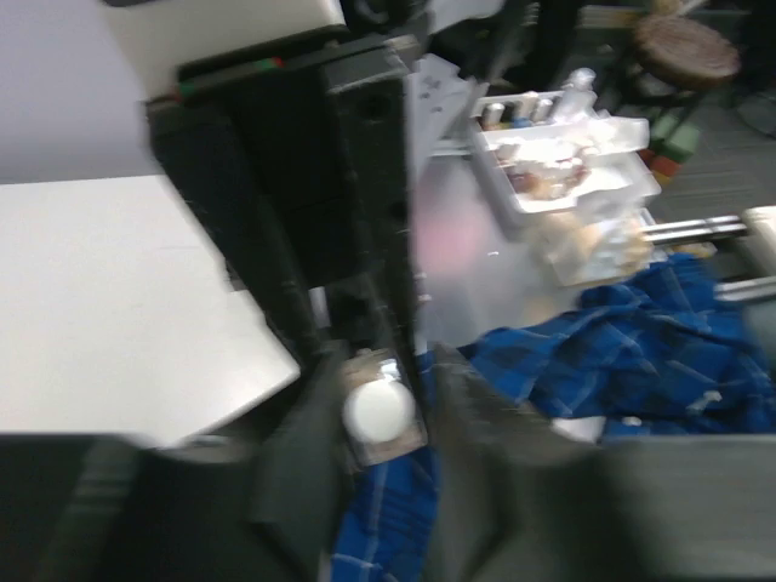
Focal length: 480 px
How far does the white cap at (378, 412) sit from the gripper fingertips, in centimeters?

~1.9 cm

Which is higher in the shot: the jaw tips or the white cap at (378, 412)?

the jaw tips

